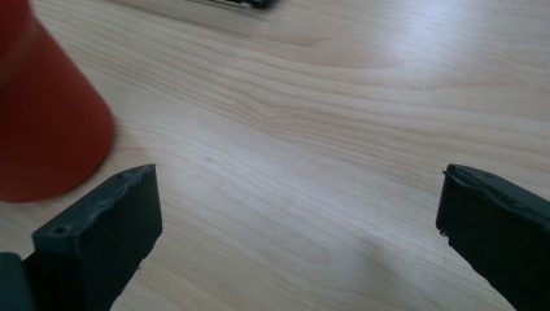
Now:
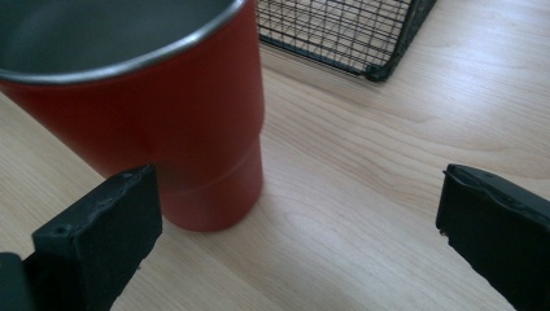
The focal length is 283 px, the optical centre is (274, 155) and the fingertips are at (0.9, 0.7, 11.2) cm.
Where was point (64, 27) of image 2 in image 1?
out of view
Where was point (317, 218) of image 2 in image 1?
[179, 166]
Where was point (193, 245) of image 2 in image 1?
[26, 220]
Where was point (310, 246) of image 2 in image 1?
[168, 200]
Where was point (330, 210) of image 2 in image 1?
[195, 155]
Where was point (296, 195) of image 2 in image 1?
[157, 144]
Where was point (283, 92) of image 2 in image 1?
[154, 33]
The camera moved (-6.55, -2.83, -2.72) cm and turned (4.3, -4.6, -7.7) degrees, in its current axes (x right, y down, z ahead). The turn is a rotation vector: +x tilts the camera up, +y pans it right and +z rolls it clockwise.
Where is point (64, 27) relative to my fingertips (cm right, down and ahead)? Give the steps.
In image 1: out of view, so can't triangulate
Estimated depth ≈ 11.0 cm
Right of the camera = (x - centre x) * depth / focal length = (64 - 274) * 11.0 / 283 = -8.2 cm
Down from the camera = (y - centre y) * depth / focal length = (27 - 155) * 11.0 / 283 = -5.0 cm
From the fingertips = (right, down, depth) - fingertips = (-8.2, -5.0, 11.0) - (0.9, 0.7, 11.2) = (-9.1, -5.7, -0.2) cm
Between the fingers? no
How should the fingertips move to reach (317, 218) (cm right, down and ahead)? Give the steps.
In image 1: (179, 166)
Lens distortion: small
Without the rotation = (179, 166) rotated by (-4.3, 4.6, 7.7) degrees = (201, 176)
Parallax in x = 201 - 317 = -116 px
Pixels from centre = 201 - 274 = -73 px
Depth = (focal length * move right - pixels from centre * move ahead) / parallax = (283 * (-6.55) - (-73) * (-2.72)) / (-116) = (-1853.65 - 198.56) / (-116) = -2052.21 / (-116) = 17.7 cm
Right of the camera = (x - centre x) * depth / focal length = (317 - 274) * 17.7 / 283 = 2.7 cm
Down from the camera = (y - centre y) * depth / focal length = (218 - 155) * 17.7 / 283 = 3.9 cm
From the fingertips = (right, down, depth) - fingertips = (2.7, 3.9, 17.7) - (0.9, 0.7, 11.2) = (1.8, 3.2, 6.5) cm
Between the fingers? no
